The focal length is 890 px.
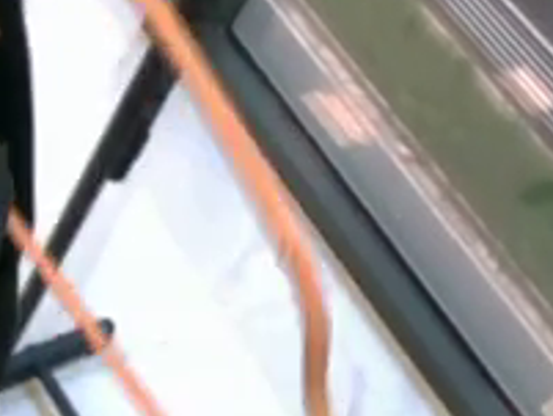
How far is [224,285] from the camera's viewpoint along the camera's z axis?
1.598 meters

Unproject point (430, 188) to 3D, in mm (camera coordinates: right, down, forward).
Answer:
(287, -36, 1643)

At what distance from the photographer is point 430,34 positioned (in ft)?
5.161

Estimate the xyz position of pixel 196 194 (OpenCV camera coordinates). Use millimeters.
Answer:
(-150, -27, 1697)

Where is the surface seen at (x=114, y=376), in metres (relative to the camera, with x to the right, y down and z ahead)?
(-0.248, 0.258, 1.369)

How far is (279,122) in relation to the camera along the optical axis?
1.826 metres

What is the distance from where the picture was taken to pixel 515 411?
5.330 ft

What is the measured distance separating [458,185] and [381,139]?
0.181 m

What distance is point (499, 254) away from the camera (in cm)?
157.7

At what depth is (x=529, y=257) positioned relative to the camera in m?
1.537

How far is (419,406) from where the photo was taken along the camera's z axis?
1665 millimetres

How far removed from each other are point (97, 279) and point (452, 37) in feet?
2.418

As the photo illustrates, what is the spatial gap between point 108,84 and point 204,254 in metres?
0.401

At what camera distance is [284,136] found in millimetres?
1813

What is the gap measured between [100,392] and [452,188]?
0.717 m

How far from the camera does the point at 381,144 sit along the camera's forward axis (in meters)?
1.694
